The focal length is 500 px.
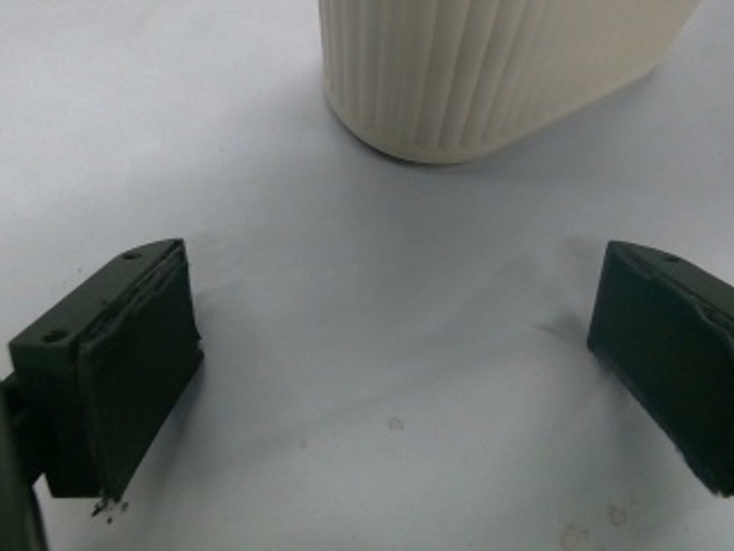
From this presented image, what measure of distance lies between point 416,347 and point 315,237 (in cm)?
3.4

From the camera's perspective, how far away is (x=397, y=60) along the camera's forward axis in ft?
0.31

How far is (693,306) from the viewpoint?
68 millimetres

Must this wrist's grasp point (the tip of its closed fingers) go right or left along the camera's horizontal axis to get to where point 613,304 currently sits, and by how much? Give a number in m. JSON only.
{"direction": "right", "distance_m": 0.034}

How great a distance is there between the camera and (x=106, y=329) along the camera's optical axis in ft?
0.21

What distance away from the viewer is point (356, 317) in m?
0.10

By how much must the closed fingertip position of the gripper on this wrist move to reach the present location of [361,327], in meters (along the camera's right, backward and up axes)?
(-0.010, 0.007, -0.009)

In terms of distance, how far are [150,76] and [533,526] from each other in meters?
0.14

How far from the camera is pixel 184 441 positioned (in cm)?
9.5

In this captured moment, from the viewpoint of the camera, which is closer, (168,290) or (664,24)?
(168,290)

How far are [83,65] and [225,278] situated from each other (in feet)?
0.25

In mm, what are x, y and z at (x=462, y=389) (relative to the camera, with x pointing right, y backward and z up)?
(19, -100, -23)

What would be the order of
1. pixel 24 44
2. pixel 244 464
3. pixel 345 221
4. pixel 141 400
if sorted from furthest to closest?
pixel 24 44 → pixel 345 221 → pixel 244 464 → pixel 141 400

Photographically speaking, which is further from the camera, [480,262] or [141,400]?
[480,262]

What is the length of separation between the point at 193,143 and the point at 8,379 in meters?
0.08

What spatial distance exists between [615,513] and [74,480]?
0.294ft

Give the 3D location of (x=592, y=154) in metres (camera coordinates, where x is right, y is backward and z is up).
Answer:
(0.056, -0.124, 0.030)

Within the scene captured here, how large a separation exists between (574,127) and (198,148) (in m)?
0.10

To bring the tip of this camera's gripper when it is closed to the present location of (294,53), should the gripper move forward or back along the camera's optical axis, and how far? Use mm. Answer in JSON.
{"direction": "forward", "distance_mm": 24}

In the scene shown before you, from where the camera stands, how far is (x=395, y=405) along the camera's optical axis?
0.322ft

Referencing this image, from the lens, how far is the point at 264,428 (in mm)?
96

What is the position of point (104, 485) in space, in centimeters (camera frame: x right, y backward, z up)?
(-3.4, -6.4, -2.7)

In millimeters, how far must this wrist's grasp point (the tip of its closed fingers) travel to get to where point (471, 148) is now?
36

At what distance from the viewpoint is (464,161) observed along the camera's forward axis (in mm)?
122

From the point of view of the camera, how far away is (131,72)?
0.13 meters

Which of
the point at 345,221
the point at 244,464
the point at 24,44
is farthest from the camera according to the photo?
the point at 24,44

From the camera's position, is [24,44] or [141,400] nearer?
[141,400]
